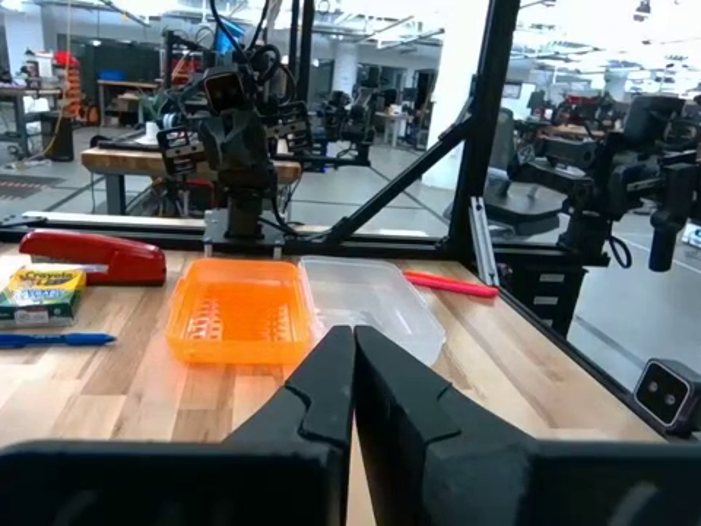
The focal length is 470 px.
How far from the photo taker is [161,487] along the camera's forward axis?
3.4 cm

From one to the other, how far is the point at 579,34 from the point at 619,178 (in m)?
4.794

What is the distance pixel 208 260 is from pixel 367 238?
0.302 m

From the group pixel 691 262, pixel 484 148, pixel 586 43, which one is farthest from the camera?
pixel 586 43

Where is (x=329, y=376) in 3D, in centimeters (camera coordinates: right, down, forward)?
(-0.4, 1.9, 7.7)

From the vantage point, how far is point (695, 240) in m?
4.596

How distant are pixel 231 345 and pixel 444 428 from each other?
39.6 cm

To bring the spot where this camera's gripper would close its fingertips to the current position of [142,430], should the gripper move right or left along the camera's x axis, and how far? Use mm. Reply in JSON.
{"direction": "left", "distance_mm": 161}

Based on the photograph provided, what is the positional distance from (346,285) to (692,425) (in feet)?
1.309

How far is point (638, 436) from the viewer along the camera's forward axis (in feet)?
1.363

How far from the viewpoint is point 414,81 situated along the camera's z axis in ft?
15.754

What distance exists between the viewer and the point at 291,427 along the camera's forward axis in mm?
61

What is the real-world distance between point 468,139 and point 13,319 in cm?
64.9

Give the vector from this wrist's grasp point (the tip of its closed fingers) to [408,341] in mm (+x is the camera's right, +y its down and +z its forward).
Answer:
(61, 67, 419)

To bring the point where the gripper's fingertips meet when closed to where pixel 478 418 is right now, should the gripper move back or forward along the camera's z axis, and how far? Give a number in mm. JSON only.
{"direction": "back", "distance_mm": 45}

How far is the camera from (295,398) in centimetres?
6.9

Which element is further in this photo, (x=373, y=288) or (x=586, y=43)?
(x=586, y=43)

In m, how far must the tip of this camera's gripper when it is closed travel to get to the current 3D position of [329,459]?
0.072

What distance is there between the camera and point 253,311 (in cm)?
55.8

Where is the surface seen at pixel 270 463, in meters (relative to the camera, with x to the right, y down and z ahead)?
(-0.006, 0.015, 0.034)

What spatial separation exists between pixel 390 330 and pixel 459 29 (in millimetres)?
4834

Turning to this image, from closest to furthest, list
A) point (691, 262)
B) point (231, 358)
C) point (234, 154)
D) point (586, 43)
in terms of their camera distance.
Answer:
point (231, 358) → point (234, 154) → point (691, 262) → point (586, 43)

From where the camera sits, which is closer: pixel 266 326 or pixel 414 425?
pixel 414 425

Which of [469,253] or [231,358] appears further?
[469,253]

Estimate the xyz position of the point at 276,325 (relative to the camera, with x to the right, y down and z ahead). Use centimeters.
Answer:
(-8.5, 7.1, 53.3)

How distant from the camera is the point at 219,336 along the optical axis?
49.3 cm

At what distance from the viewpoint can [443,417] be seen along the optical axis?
6.5 cm
